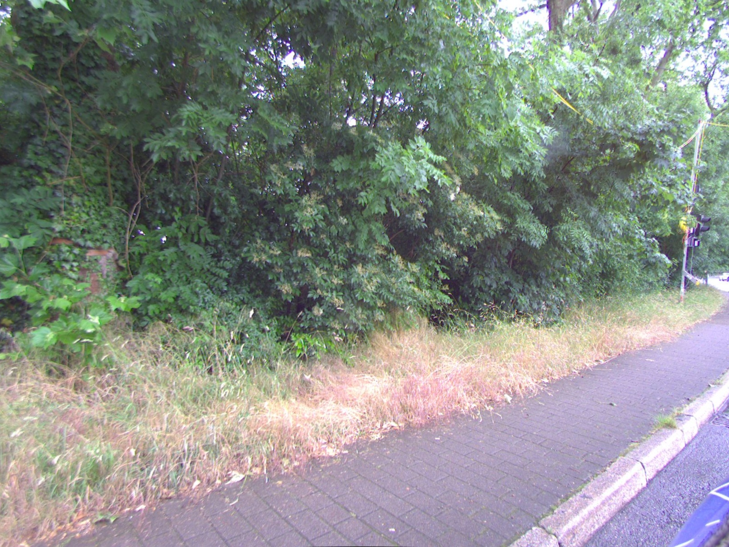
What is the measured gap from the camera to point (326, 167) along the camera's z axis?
15.0ft

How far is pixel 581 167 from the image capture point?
8.19m

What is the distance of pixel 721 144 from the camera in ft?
52.9

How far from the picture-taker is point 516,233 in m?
6.90

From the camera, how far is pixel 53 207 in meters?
3.77

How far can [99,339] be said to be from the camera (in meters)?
3.58

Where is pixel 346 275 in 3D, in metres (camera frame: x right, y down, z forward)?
(-0.20, 0.02, 4.99)

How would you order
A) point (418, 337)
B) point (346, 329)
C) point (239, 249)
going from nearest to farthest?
point (239, 249) < point (346, 329) < point (418, 337)

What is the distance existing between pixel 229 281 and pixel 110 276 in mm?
1177

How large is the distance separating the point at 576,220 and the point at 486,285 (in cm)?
172

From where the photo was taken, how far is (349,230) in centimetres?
511

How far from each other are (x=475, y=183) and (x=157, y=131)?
16.9 ft

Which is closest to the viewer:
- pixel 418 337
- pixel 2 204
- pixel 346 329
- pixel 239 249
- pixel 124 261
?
pixel 2 204

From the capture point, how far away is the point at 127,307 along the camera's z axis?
351cm

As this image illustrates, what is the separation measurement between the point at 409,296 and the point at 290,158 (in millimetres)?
2568

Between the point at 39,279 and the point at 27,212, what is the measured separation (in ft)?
1.75

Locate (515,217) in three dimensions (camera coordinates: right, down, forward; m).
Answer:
(2.38, -0.85, 7.14)

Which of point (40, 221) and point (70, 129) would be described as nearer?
point (40, 221)

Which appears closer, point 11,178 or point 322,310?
point 11,178

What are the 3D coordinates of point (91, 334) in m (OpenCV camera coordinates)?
(-1.94, 0.42, 3.21)

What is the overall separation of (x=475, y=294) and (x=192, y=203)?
18.4ft

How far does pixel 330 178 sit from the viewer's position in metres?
4.81

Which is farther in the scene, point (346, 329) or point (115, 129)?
point (346, 329)
